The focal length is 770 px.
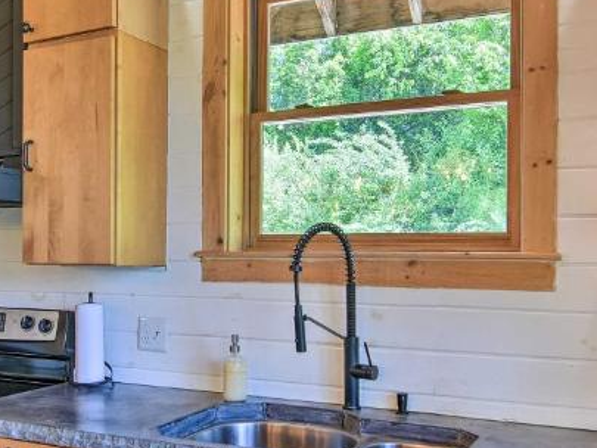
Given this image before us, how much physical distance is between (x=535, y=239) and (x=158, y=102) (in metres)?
1.28

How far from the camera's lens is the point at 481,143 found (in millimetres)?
2288

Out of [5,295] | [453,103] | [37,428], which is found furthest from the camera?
[5,295]

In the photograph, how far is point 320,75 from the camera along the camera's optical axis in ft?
8.31

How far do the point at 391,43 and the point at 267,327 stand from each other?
0.96 m

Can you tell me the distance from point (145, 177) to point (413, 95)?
88 cm

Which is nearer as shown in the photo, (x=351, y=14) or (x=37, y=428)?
(x=37, y=428)

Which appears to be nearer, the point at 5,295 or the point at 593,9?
the point at 593,9

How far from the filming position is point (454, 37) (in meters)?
2.36

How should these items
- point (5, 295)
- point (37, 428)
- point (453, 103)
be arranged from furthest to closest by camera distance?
point (5, 295), point (453, 103), point (37, 428)

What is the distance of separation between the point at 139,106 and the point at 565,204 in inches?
51.7

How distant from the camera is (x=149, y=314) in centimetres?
259

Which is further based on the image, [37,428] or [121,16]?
[121,16]

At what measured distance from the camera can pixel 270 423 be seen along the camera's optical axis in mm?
2240

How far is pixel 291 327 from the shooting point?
2363 mm

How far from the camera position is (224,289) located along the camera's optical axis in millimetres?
2484

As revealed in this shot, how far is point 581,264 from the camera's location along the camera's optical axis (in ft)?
6.71

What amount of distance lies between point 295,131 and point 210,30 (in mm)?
439

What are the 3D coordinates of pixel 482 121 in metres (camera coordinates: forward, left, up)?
(2.29, -0.52, 0.29)

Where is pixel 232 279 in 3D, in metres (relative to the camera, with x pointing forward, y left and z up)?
(2.47, 0.22, -0.18)

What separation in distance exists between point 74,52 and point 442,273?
132 cm

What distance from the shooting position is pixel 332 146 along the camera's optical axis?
97.9 inches

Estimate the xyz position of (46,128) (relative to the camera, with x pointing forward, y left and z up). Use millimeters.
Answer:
(2461, 819, 305)
